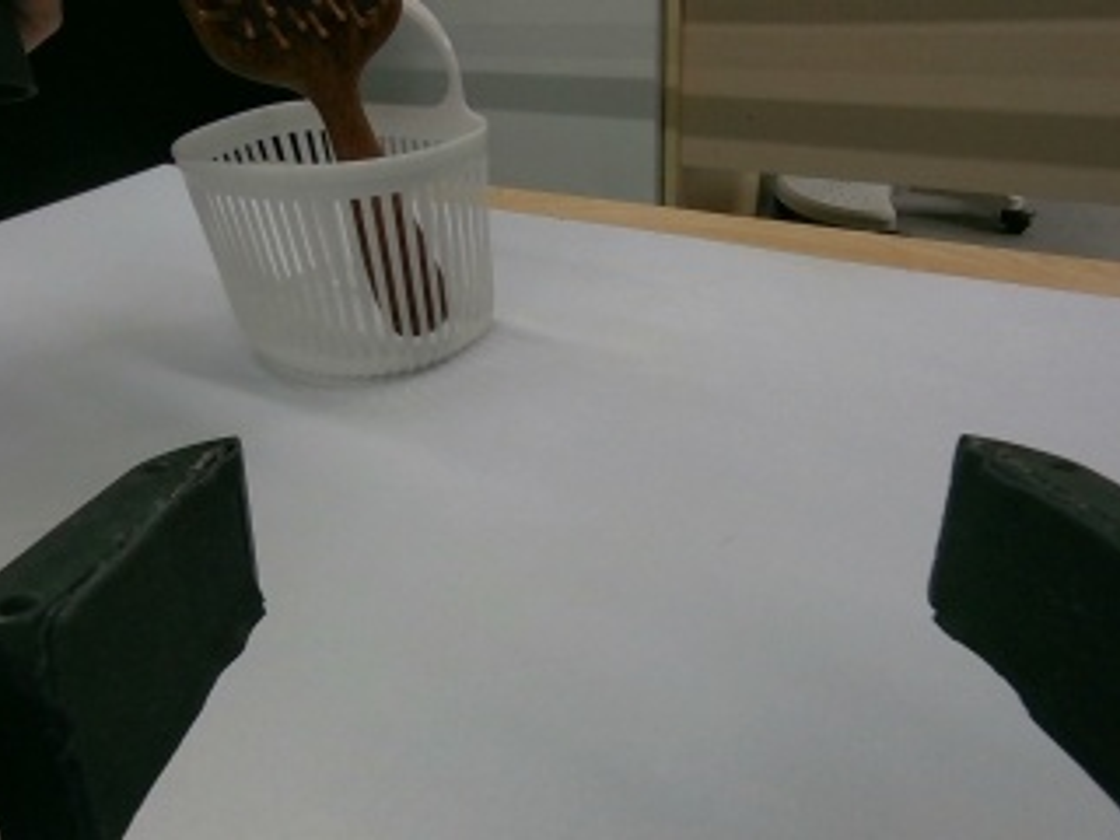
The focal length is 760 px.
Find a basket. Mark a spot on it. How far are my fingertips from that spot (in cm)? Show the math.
Where the fingertips would meet: at (587, 463), depth ≈ 11.2 cm
Basket: at (351, 246), depth ≈ 29.6 cm
Ahead = object depth − fingertip depth = 29.6 − 11.2 = 18.4 cm
Right of the fingertips ≈ -7.7 cm
Down from the fingertips ≈ -7.4 cm
Distance = √(ahead² + right² + down²) = √(18.4² + (-7.7)² + (-7.4)²) = 21.3 cm
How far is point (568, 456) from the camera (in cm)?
27.4
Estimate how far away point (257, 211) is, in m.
0.29
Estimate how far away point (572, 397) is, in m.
0.31
